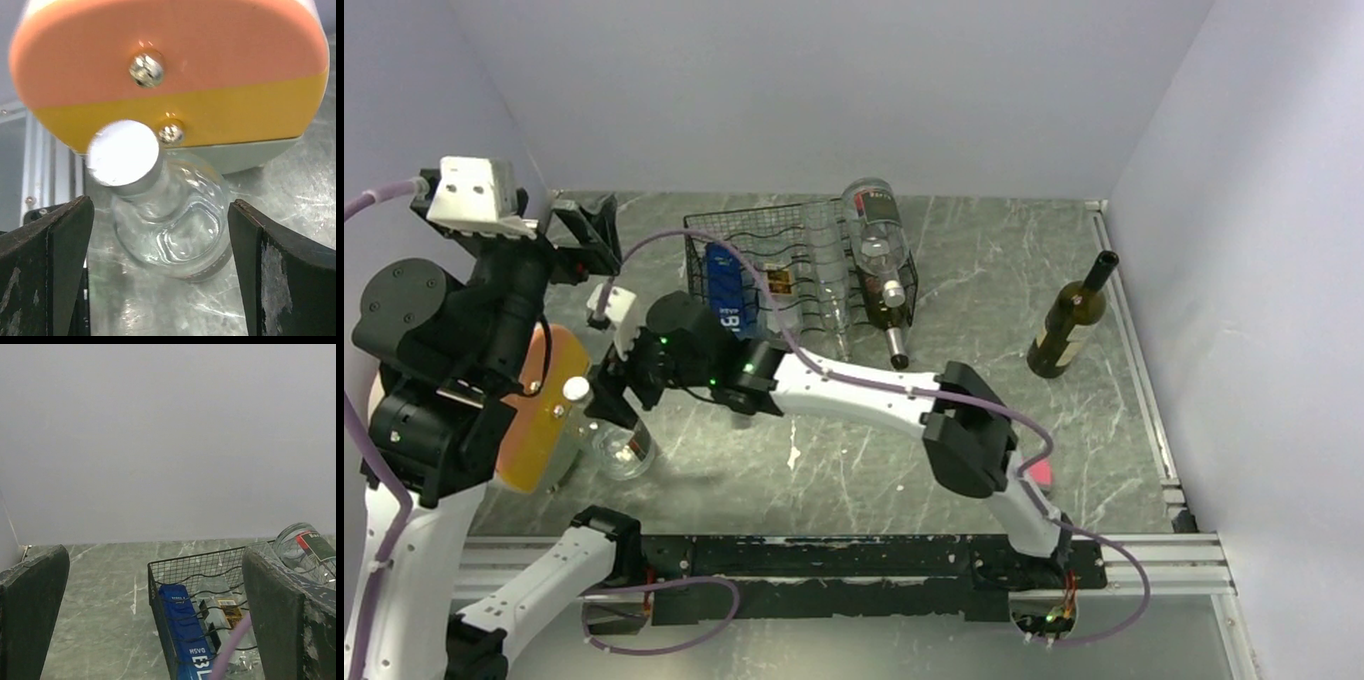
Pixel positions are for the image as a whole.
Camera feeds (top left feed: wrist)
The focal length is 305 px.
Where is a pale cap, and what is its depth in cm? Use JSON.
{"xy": [124, 152], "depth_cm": 13.2}
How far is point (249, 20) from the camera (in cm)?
15.9
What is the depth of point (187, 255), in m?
0.21
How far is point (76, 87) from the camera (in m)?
0.21
